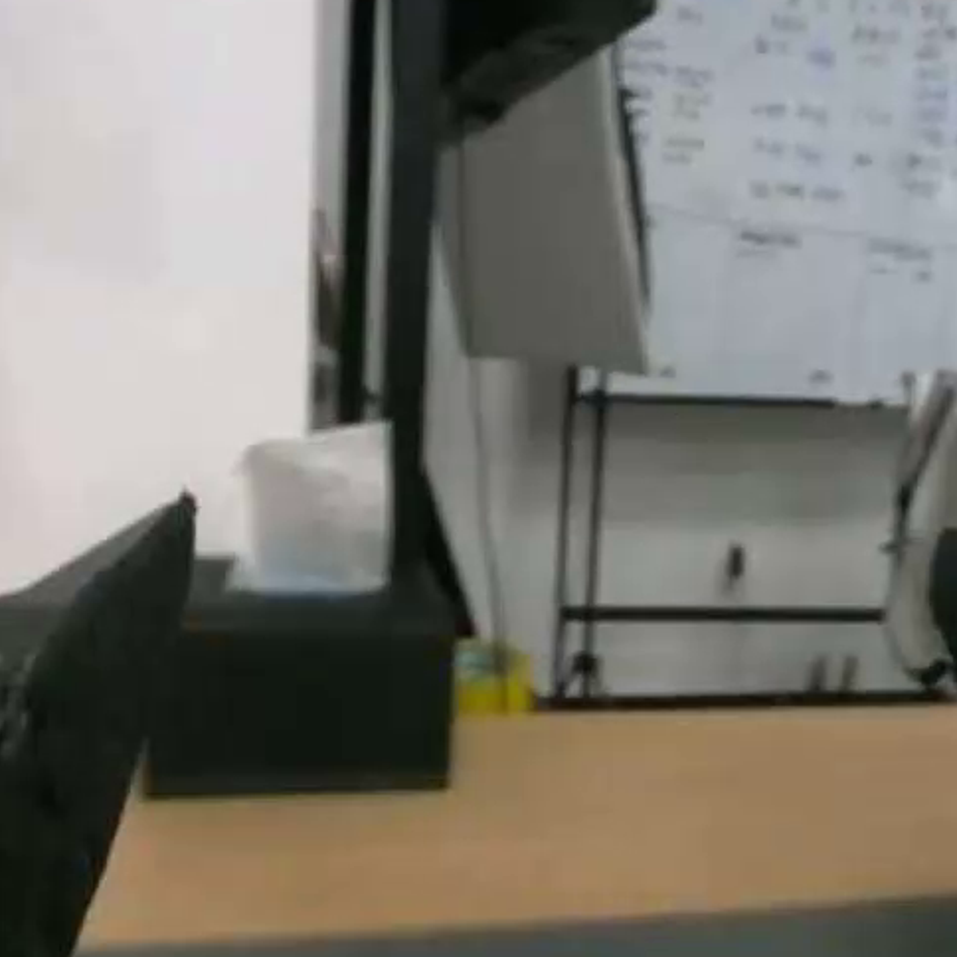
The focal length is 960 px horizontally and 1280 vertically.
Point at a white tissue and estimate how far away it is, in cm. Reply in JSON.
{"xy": [319, 489], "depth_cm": 62.0}
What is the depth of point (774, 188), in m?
2.880
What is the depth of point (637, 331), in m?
1.788
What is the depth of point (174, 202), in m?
0.678
